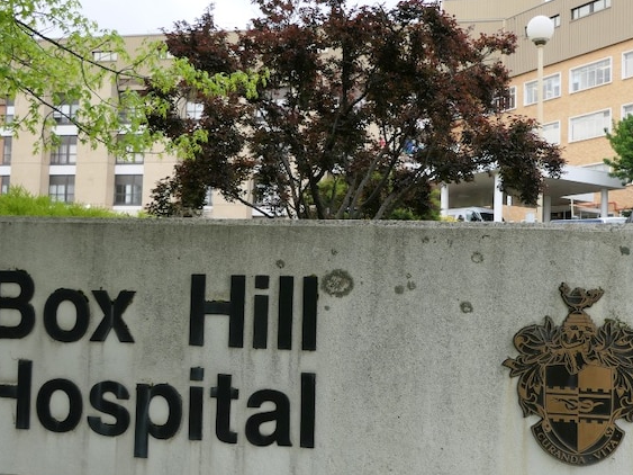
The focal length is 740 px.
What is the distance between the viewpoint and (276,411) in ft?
8.24

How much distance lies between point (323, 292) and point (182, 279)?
500 millimetres

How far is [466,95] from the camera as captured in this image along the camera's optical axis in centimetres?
789

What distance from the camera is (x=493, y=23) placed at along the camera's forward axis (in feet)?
161

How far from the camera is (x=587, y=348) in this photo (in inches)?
89.8

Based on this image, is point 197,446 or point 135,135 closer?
point 197,446

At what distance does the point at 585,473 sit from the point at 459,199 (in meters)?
38.4

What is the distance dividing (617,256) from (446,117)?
5.88 meters

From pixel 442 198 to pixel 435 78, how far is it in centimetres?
2069

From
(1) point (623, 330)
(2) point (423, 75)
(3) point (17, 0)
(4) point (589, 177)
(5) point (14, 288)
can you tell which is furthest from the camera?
(4) point (589, 177)

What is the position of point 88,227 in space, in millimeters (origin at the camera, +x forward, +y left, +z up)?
(2673, 810, 34)

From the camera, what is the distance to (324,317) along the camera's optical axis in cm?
249

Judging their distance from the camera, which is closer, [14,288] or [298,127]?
[14,288]

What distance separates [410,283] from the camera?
243 centimetres

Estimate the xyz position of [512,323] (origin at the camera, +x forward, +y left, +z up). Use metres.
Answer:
(2.35, -0.63, -0.28)

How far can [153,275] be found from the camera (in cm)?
261

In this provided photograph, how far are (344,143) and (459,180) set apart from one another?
4.73 feet

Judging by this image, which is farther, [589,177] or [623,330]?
[589,177]

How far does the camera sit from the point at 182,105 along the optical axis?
9.87m

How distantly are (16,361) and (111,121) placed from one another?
5004 mm

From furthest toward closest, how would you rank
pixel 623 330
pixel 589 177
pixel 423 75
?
pixel 589 177 > pixel 423 75 > pixel 623 330

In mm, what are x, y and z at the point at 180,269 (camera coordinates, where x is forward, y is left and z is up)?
(2600, 473, -112)

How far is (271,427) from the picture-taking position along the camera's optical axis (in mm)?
2524
